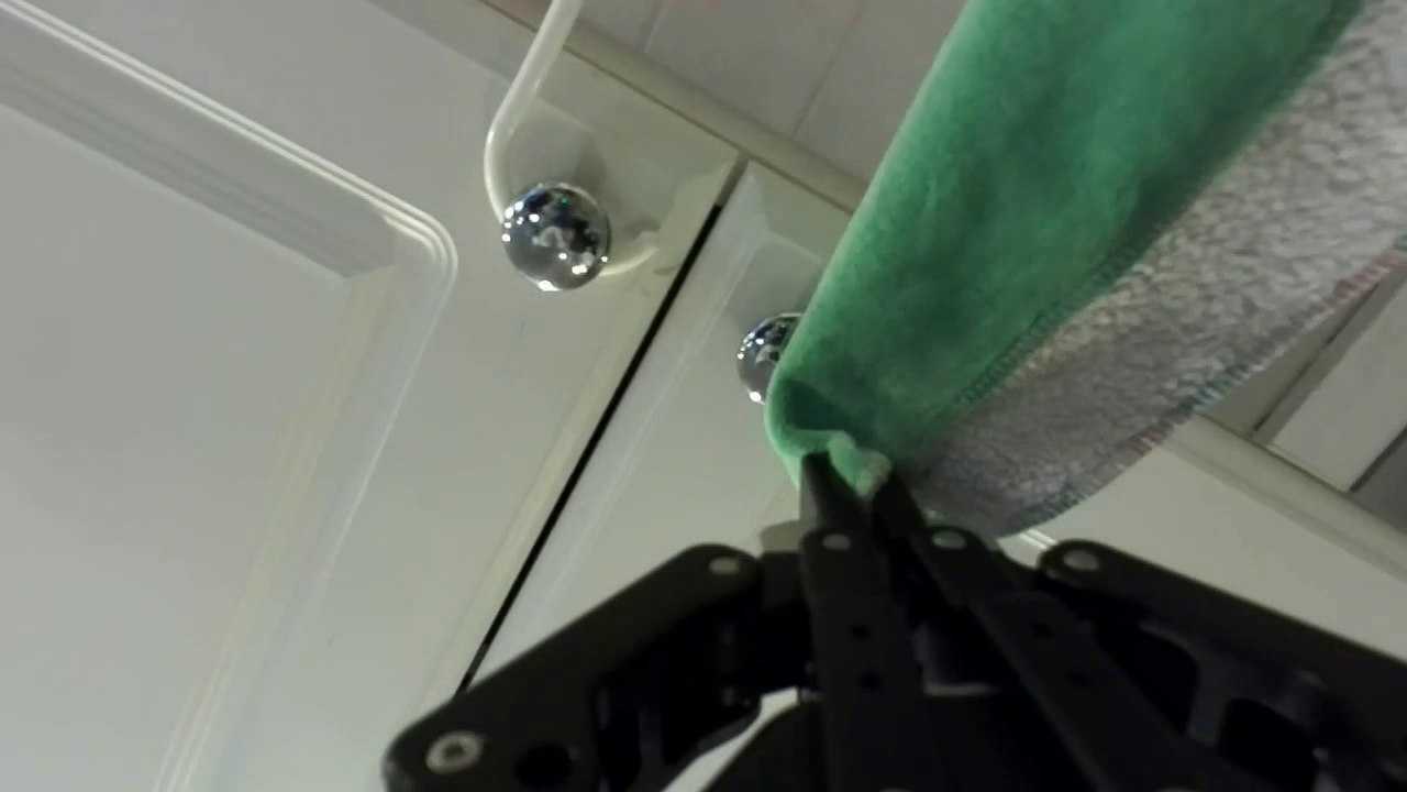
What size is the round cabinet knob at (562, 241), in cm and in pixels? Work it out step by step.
True span ≈ 3.1 cm
Endpoints: (521, 195), (595, 277)
Span in pixels = √((595 - 521)² + (277 - 195)²) = 110 px
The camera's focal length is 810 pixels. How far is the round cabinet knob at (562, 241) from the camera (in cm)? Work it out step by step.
Depth = focal length · true span / span in pixels = 810 · 3.1 / 110 = 22.8 cm
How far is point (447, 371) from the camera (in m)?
0.26
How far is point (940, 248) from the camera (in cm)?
14.7
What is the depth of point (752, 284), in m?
0.26
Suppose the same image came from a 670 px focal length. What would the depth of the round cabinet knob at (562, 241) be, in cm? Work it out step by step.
Depth = focal length · true span / span in pixels = 670 · 3.1 / 110 = 18.9 cm
